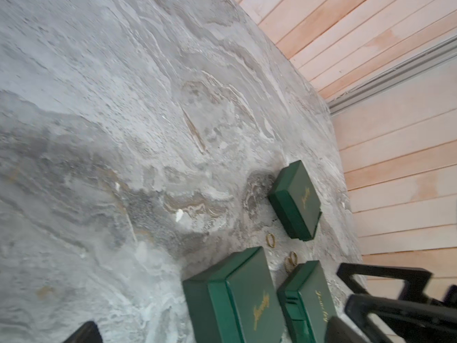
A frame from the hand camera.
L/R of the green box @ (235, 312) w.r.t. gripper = right
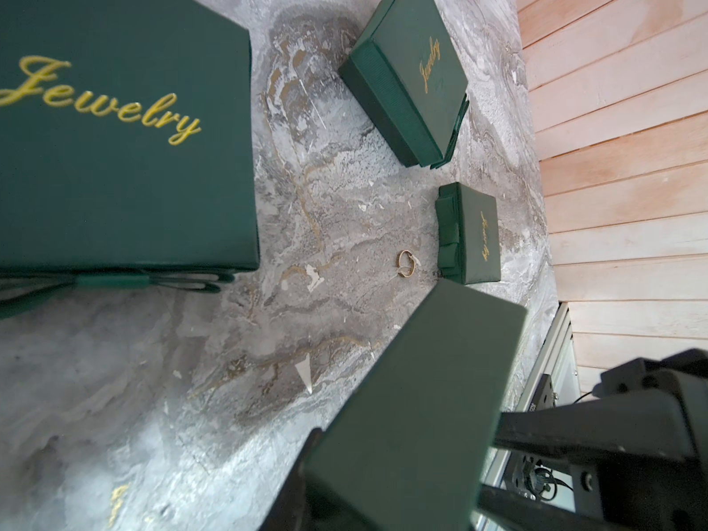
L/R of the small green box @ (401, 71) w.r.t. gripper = right
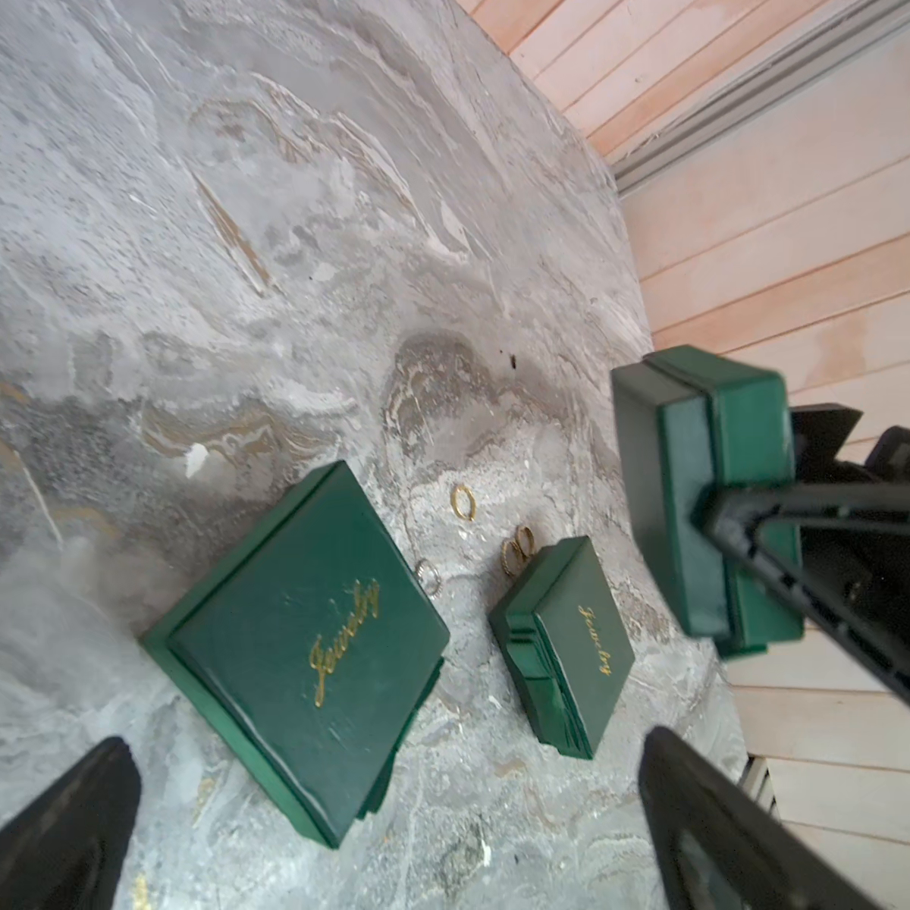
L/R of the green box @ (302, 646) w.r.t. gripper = left
